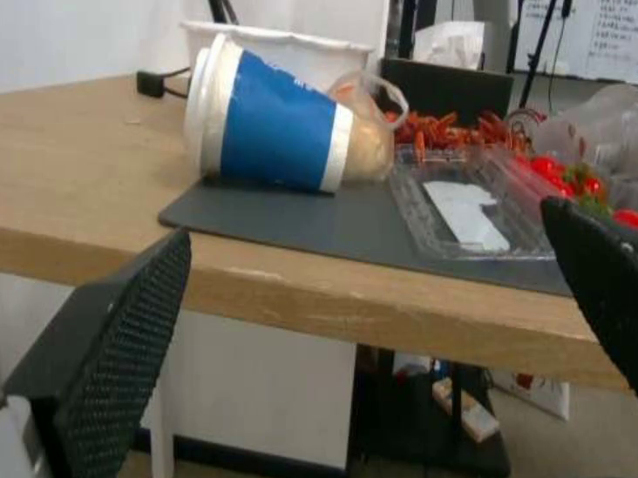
d(the white table leg seen at (158, 449), the blue paper cup seen at (262, 127)): 34.5 inches
closer one (the white table leg seen at (158, 449), the blue paper cup seen at (262, 127)): The blue paper cup
